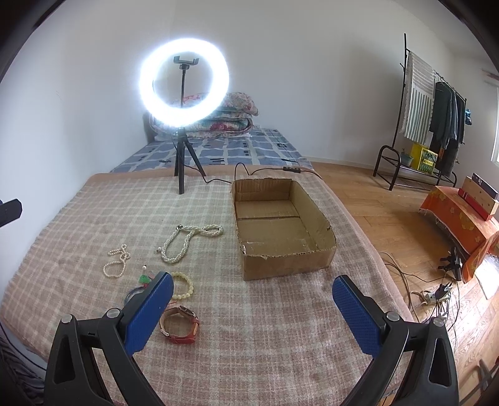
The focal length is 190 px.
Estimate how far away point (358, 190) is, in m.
1.411
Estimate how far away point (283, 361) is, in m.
0.205
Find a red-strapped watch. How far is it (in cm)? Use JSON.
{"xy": [182, 310], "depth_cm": 24.4}
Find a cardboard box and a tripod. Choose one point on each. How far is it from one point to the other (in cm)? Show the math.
Cardboard box: at (284, 236), depth: about 40.8 cm
Tripod: at (182, 141), depth: about 54.0 cm
Gap across the image: about 39.7 cm
Depth gap = 54.0 - 40.8 = 13.2 cm
Straight-line distance = sqrt(gap across the image^2 + depth gap^2) = sqrt(39.7^2 + 13.2^2) = 41.8 cm
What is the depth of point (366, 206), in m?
1.206
